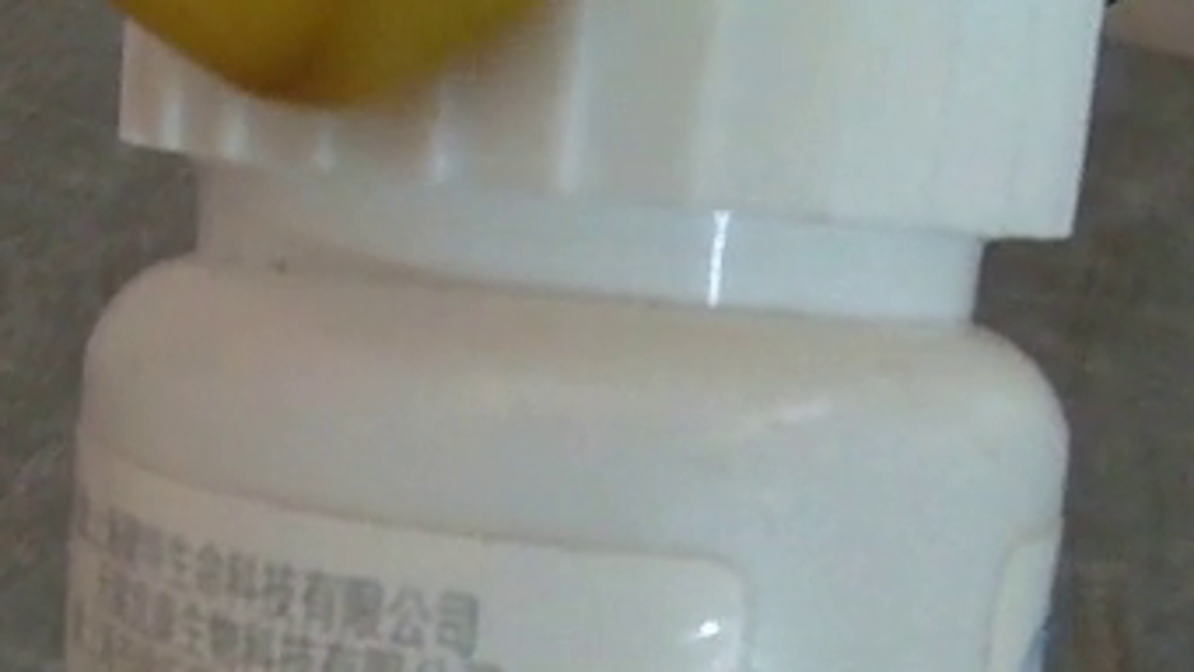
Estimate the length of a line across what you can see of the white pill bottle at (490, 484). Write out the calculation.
Physical size: about 4.4 cm
Opposite edges: (79, 449), (1059, 534)
Apparent size = sqrt((1059 - 79)^2 + (534 - 449)^2) = 984 px
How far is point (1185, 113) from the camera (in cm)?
46.6
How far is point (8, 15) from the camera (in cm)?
46.3
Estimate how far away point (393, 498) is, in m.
0.052
